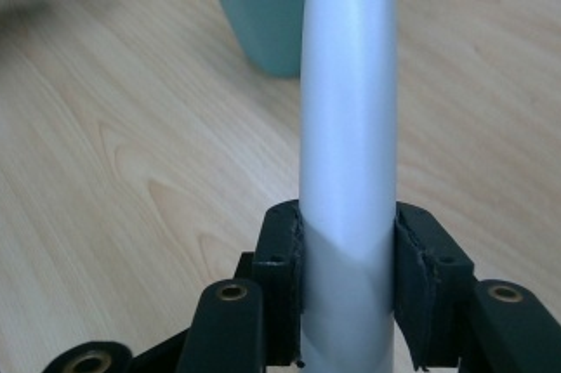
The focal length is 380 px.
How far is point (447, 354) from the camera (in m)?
0.076
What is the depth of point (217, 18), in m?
0.312
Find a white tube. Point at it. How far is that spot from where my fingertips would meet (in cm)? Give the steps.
Where the fingertips would meet: pixel (341, 229), depth ~ 11.2 cm
White tube: pixel (349, 30), depth ~ 8.6 cm
Ahead = object depth - fingertip depth = 8.6 - 11.2 = -2.6 cm
Right of the fingertips ~ 0.0 cm
Down from the fingertips ~ -4.7 cm
Total distance = sqrt(ahead**2 + right**2 + down**2) = sqrt((-2.6)**2 + 0.0**2 + (-4.7)**2) = 5.4 cm
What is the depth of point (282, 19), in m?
0.232
